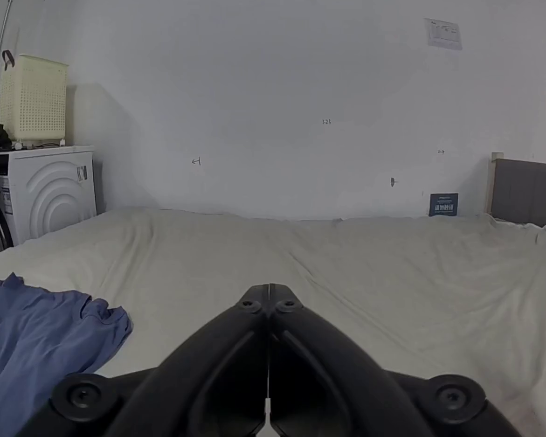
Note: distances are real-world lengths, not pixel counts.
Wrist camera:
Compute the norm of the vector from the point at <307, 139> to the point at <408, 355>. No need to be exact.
101 cm.
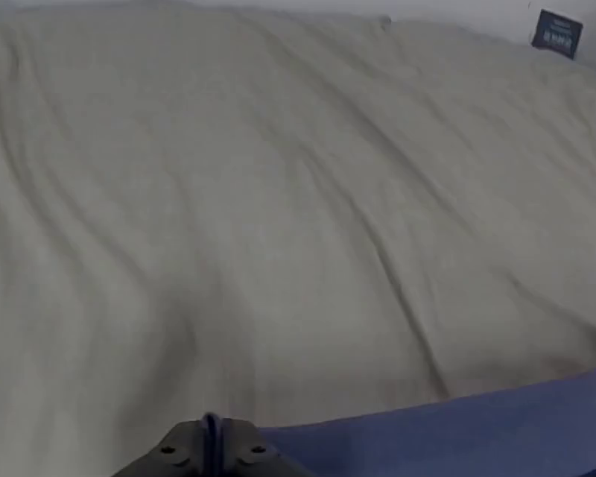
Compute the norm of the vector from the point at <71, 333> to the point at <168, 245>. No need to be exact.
11 cm.
